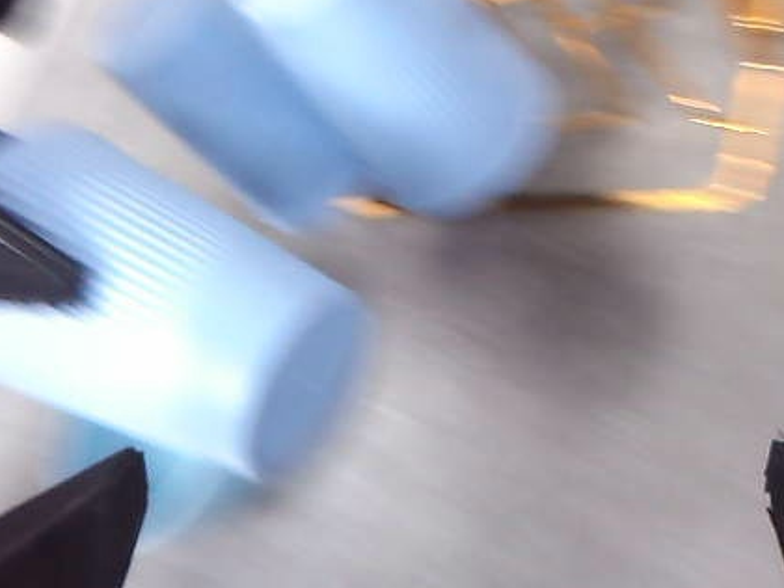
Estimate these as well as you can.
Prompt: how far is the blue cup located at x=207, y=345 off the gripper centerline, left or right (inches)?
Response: Roughly 2.2 inches to the left.

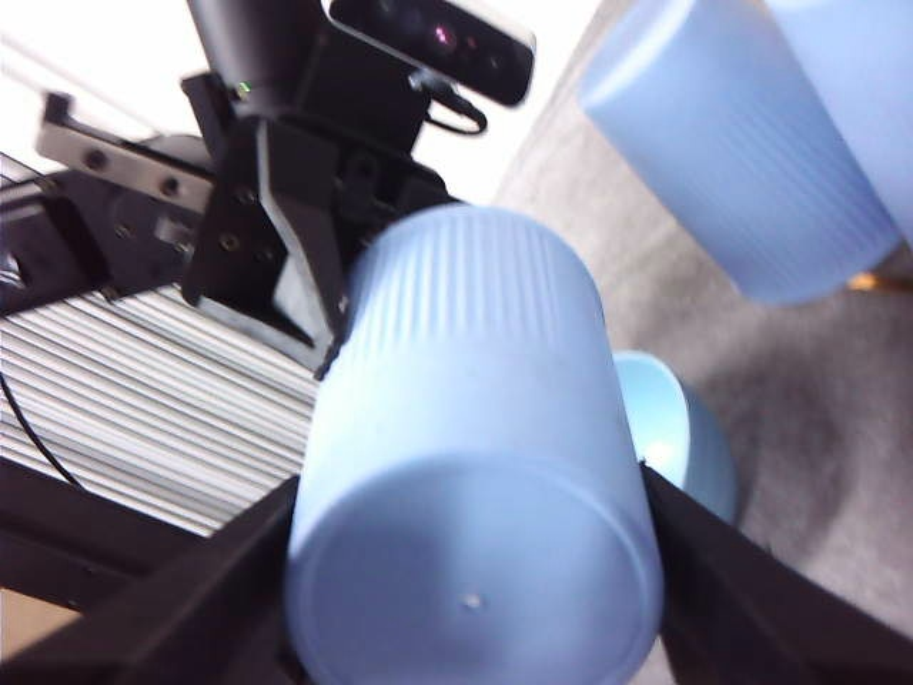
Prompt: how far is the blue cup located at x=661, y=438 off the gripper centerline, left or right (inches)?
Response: Roughly 3.5 inches to the right.

